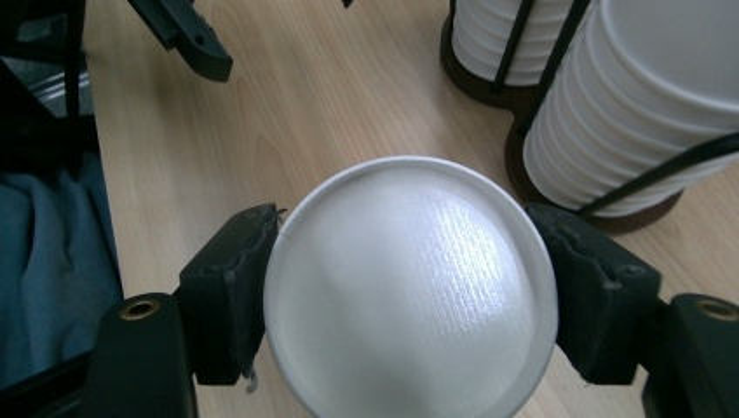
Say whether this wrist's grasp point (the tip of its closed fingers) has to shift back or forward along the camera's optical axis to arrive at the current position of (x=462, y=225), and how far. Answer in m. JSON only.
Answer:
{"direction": "back", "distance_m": 0.027}

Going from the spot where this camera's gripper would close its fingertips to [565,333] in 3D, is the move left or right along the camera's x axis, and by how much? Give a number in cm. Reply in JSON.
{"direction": "right", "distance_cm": 3.5}

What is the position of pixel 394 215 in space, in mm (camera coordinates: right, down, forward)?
(6, 1, 86)

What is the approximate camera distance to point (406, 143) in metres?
0.272

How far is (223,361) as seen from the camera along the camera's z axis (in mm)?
72

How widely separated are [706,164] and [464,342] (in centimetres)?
14.6

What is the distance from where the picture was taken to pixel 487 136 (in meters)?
0.266

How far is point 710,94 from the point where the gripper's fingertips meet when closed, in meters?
0.111

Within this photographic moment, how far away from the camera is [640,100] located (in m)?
0.139

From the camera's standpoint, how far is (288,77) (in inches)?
11.91

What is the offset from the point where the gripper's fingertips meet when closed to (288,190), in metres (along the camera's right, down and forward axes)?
(-0.066, -0.019, 0.160)

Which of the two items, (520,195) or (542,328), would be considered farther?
(520,195)

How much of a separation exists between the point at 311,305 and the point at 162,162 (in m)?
0.263

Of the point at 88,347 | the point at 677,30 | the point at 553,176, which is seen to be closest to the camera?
the point at 677,30

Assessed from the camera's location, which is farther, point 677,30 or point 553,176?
point 553,176

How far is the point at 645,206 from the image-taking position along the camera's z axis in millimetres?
209

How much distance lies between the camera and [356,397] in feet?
0.261

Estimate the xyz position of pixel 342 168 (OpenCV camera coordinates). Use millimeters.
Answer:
(-19, -29, 272)

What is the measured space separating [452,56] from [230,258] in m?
0.251

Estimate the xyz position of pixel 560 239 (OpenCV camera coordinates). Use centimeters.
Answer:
(4.2, 0.7, 8.3)

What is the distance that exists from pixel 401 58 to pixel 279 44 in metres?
0.103

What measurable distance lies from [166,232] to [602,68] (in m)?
0.280

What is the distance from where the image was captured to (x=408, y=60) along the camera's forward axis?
0.294 m

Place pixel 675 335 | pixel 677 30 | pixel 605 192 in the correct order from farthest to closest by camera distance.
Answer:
pixel 605 192
pixel 677 30
pixel 675 335

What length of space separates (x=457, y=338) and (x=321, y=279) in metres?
0.032

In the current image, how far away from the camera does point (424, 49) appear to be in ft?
0.969

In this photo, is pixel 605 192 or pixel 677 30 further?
pixel 605 192
